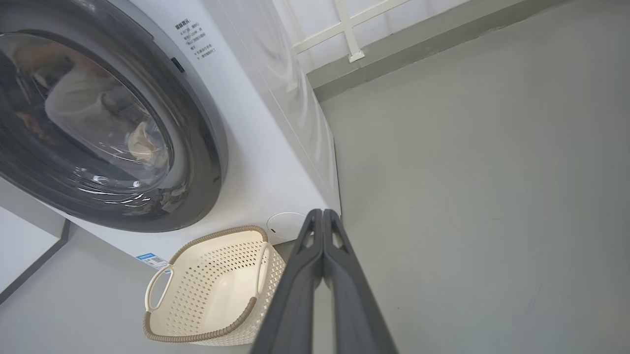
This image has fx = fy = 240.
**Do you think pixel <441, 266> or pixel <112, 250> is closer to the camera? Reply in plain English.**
Between pixel <441, 266> and pixel <112, 250>, the one more in the foreground is pixel <441, 266>.

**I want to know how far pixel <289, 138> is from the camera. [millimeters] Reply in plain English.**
Pixel <289, 138> lies at roughly 395 millimeters from the camera.

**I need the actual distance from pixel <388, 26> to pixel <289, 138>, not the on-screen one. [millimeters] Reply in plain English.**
Pixel <388, 26> and pixel <289, 138> sit about 900 millimeters from each other.

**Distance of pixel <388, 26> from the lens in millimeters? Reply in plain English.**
Pixel <388, 26> has a depth from the camera of 998 millimeters.

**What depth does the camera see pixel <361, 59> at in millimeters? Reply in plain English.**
Along the camera's viewing axis, pixel <361, 59> is 982 millimeters out.

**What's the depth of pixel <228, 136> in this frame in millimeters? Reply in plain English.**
Along the camera's viewing axis, pixel <228, 136> is 378 millimeters out.

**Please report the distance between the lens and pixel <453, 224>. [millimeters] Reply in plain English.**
The depth of pixel <453, 224> is 450 millimeters.

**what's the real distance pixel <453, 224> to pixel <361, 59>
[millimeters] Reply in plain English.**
Taking depth into account, pixel <453, 224> and pixel <361, 59> are 785 millimeters apart.

